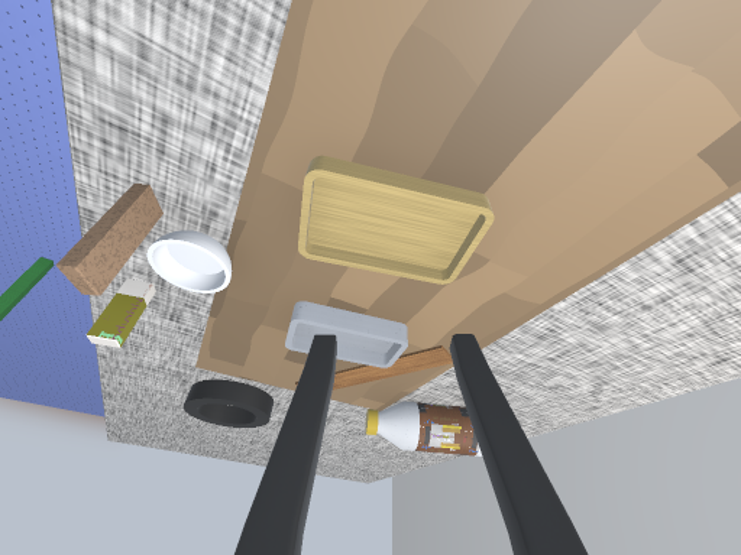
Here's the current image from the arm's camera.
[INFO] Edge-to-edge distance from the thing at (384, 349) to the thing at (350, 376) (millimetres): 15
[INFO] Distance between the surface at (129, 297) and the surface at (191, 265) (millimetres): 61
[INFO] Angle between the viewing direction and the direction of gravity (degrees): 48
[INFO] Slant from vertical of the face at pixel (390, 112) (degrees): 90
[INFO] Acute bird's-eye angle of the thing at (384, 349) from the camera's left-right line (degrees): 18
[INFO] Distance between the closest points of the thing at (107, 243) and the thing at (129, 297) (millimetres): 81
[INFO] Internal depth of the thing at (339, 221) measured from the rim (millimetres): 10
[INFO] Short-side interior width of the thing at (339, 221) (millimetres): 59
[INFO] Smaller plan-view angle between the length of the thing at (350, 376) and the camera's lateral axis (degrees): 32
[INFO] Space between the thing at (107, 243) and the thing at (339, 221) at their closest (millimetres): 90
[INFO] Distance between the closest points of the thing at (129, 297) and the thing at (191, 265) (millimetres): 39
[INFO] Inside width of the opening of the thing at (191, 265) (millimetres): 48
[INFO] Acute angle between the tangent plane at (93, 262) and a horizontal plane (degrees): 90
